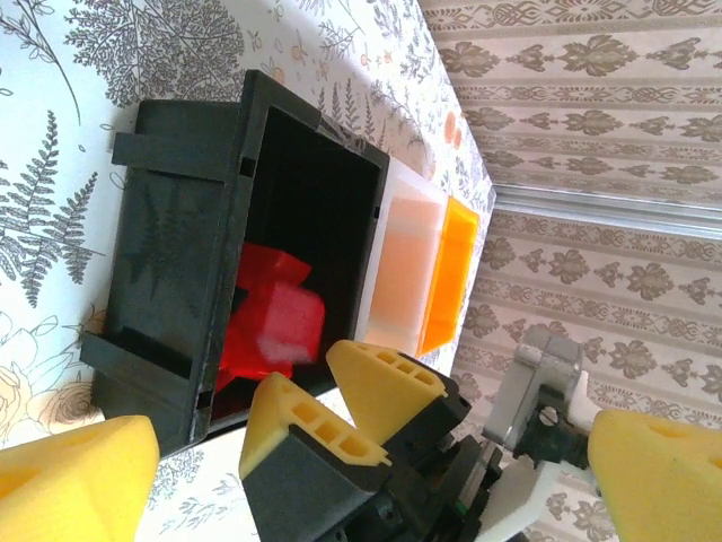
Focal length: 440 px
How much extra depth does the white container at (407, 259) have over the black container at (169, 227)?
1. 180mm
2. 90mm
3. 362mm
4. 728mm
1. 180mm
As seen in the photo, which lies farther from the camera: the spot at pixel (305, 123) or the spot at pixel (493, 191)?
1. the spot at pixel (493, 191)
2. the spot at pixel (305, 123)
1. the spot at pixel (493, 191)
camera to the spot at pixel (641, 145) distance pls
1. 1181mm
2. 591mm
2. 591mm
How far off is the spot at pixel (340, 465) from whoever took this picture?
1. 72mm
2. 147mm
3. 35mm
2. 147mm
